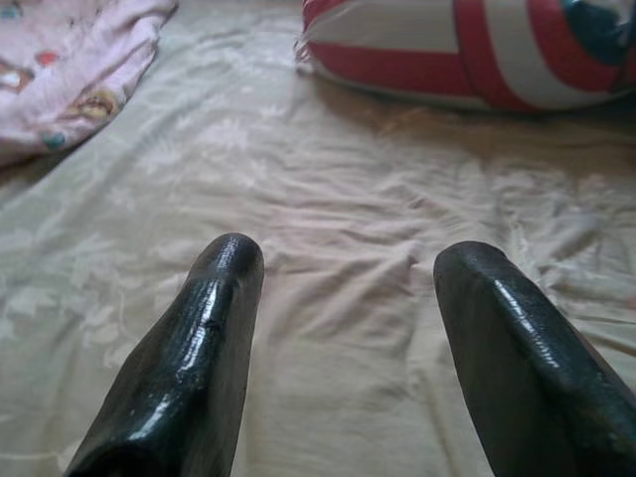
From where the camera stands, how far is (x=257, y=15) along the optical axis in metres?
1.054

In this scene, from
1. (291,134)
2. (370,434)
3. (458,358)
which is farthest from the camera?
(291,134)

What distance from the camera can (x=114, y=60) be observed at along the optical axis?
68.7cm

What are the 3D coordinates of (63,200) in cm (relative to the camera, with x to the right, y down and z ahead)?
(-28.9, -4.2, 45.8)

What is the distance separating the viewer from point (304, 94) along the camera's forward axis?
2.377ft

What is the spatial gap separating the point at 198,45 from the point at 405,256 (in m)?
0.693

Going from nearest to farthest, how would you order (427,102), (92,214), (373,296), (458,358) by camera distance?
(458,358)
(373,296)
(92,214)
(427,102)

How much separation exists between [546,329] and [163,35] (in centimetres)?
99.3

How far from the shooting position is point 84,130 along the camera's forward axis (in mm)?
549

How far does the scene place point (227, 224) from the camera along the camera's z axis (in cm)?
45.5

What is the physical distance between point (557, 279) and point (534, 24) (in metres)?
0.402

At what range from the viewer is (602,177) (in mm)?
595

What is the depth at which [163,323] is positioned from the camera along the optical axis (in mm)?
66

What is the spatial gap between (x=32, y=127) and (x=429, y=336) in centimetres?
54.0

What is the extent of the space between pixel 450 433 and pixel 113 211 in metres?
0.406

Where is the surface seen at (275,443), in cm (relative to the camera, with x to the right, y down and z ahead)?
(-2.9, 14.8, 28.6)

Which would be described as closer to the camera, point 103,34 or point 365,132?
point 365,132

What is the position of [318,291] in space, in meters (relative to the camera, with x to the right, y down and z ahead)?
(0.002, 0.053, 0.391)

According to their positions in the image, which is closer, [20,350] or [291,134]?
[20,350]

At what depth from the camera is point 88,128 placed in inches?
21.83

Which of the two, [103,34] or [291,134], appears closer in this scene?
[291,134]

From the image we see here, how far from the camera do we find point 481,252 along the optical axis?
0.300ft

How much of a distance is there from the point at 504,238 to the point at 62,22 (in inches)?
36.74
